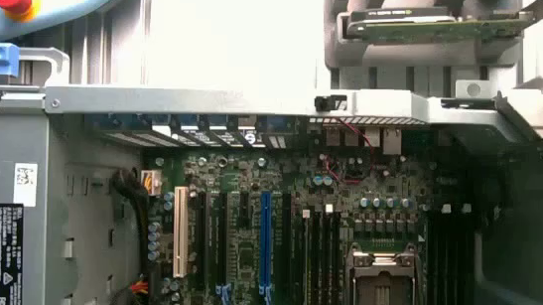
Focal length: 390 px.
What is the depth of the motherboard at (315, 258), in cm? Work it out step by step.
True span ~ 26.4 cm
Edges: (160, 271), (427, 249)
Apparent span = sqrt((427 - 160)**2 + (271 - 249)**2) = 268 px
Distance = focal length * true span / apparent span = 390 * 26.4 / 268 = 38.4 cm
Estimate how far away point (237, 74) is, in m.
0.402
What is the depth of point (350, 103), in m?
0.241
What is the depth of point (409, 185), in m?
0.392
